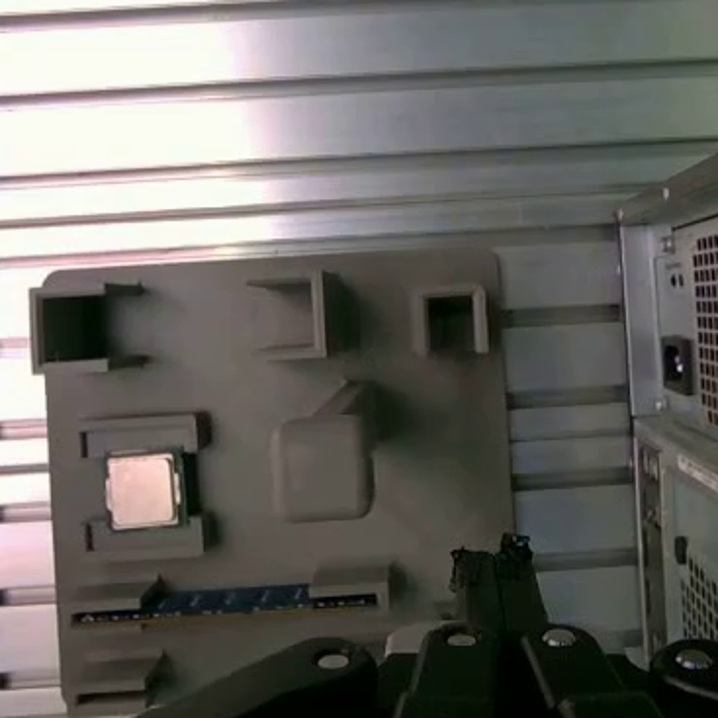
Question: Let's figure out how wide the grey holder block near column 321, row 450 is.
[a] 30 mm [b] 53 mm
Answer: [a] 30 mm

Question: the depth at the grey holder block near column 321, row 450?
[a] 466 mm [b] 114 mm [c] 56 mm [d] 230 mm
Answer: [d] 230 mm

